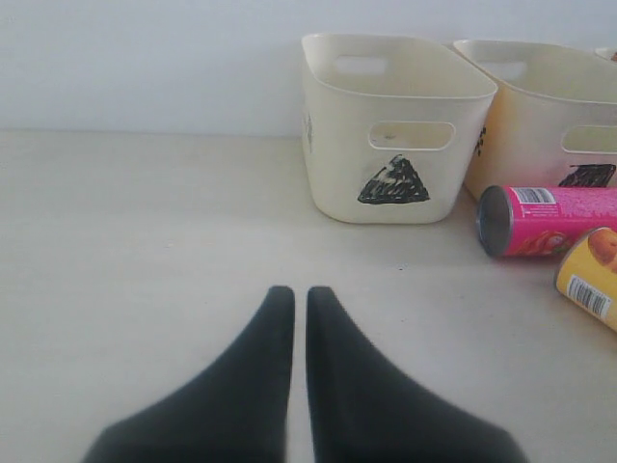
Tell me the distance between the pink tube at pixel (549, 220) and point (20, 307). Straight line: 44.5cm.
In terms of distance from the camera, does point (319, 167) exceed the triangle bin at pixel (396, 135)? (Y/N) N
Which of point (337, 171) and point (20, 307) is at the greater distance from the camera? Point (337, 171).
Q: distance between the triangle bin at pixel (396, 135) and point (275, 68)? Best guess: 18.8cm.
